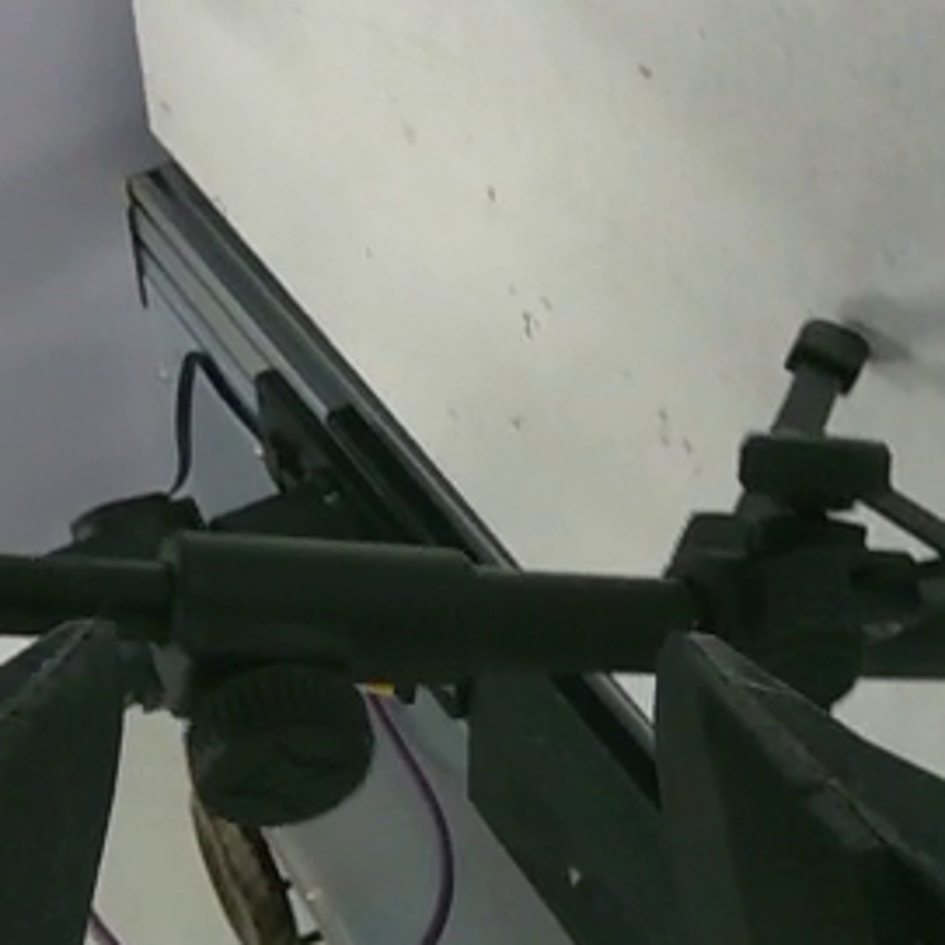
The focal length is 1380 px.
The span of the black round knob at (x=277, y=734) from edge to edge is 1.0 inches.
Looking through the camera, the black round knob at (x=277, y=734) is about 7.2 inches away.
